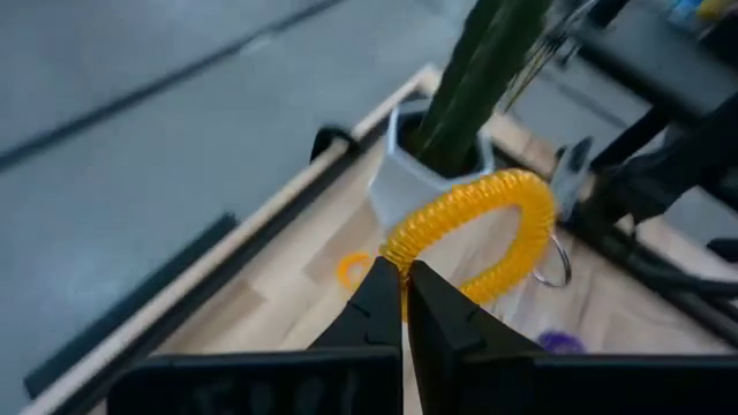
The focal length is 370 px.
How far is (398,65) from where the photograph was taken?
218.9cm

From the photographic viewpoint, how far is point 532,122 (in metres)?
2.283

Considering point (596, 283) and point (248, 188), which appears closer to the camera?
point (596, 283)

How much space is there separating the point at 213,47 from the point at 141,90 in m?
0.448

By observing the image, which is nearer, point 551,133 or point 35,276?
point 35,276

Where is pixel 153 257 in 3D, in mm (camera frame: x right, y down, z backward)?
(-740, 159, -1256)

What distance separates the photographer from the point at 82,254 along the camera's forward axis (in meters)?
1.207

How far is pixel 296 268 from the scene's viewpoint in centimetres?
46.6

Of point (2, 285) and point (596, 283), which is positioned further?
point (2, 285)

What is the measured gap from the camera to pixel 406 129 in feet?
1.533

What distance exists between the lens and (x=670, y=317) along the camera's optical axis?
0.585 metres

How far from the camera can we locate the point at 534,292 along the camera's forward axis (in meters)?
0.543

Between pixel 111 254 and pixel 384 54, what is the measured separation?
5.684 feet

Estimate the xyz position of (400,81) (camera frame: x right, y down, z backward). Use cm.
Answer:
(16.1, -73.4, -211.2)

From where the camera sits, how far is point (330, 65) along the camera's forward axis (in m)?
2.039

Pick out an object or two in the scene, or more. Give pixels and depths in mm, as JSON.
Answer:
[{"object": "coil", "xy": [479, 232], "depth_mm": 576}]

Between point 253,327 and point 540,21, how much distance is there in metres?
0.417

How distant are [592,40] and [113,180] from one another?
1.545 metres
